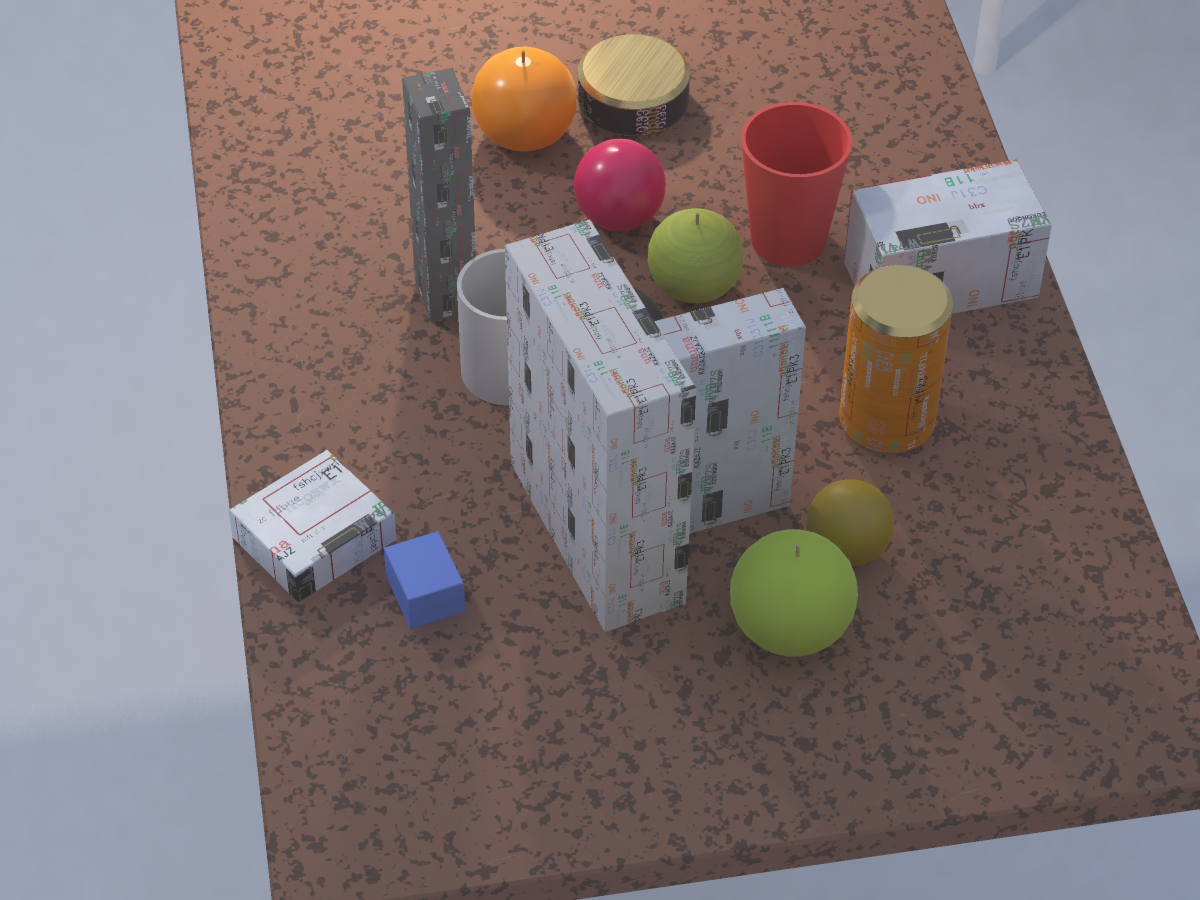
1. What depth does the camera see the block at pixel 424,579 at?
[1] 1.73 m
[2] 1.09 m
1
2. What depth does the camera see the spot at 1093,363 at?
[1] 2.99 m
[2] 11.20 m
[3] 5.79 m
1
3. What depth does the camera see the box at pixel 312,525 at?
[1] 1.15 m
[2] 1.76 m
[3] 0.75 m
2
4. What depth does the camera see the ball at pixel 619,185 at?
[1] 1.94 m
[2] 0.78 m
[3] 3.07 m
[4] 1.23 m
1
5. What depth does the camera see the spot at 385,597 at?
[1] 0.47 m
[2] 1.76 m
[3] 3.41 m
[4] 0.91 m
2
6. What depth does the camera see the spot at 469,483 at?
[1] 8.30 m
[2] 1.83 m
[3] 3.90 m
2
